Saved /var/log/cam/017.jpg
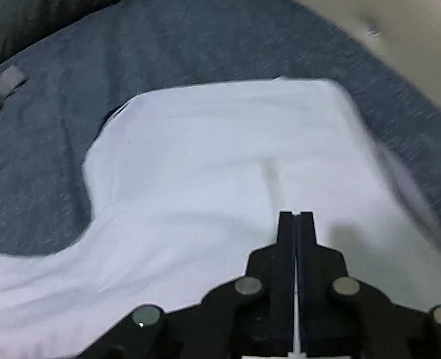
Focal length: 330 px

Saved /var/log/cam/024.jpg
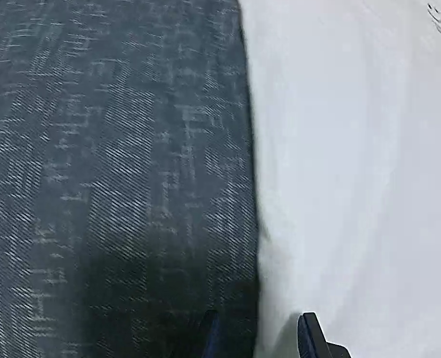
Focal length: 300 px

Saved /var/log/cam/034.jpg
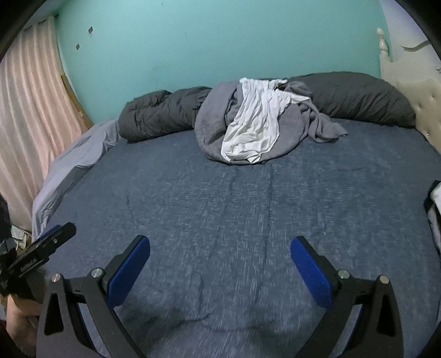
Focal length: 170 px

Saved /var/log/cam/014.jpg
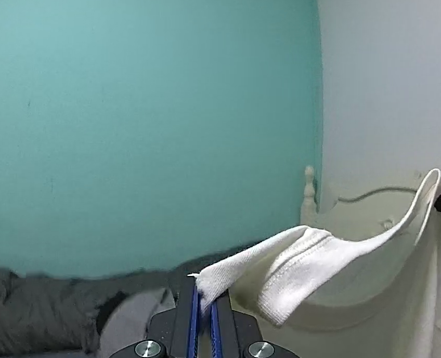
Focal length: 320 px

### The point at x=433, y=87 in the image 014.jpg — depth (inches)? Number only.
40.9

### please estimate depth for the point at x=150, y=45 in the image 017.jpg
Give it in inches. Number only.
20.4

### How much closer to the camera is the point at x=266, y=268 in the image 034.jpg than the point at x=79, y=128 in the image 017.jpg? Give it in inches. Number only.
6.6

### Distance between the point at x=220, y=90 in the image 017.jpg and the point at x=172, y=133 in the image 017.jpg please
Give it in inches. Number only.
2.3

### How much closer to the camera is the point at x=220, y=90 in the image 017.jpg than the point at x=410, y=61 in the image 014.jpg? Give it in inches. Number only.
33.4

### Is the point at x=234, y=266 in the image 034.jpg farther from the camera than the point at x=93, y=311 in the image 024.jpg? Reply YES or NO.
YES

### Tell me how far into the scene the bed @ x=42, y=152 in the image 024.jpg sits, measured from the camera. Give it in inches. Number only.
5.5

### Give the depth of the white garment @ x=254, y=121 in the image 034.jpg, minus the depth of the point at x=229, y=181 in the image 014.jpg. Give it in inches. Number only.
-40.9

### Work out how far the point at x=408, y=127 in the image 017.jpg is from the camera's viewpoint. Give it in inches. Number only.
11.2

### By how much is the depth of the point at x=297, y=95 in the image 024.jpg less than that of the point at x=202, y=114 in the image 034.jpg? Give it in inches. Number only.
16.9

